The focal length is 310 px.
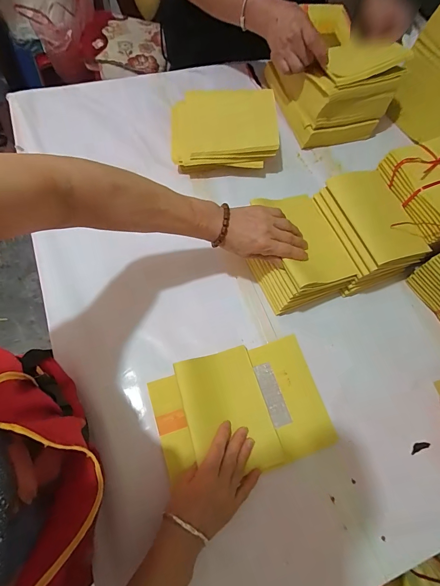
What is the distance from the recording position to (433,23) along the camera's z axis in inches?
23.92

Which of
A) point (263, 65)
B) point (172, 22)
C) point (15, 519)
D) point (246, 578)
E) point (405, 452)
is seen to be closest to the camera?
point (15, 519)

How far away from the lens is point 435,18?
0.601m

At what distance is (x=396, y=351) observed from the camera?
0.480 metres

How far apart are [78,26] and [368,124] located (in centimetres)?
105.6

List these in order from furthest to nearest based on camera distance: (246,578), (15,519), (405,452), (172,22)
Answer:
(172,22) > (405,452) > (246,578) > (15,519)

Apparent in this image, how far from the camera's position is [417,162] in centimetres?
49.4

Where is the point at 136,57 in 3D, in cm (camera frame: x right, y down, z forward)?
(-28.9, -81.8, 108.8)

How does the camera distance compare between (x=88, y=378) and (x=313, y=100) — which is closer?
(x=88, y=378)

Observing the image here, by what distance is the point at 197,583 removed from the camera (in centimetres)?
37.8

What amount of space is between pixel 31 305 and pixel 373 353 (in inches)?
54.52

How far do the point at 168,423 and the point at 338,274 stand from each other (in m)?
0.320

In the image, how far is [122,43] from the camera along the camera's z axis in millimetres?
1108

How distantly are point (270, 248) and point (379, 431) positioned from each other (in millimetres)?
304

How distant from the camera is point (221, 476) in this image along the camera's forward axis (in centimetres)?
36.6

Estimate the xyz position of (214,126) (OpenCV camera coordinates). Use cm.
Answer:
(-1.2, -34.2, 64.5)

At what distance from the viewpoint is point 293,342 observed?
18.74 inches

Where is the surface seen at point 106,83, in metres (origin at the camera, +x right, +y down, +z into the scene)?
(-0.257, -0.474, 0.710)

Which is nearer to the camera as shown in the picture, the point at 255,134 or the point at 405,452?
the point at 405,452

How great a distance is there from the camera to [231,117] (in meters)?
0.625

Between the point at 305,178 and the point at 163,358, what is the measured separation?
467mm

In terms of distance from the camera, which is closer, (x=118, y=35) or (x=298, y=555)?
(x=298, y=555)

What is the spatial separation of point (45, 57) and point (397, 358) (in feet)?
5.786
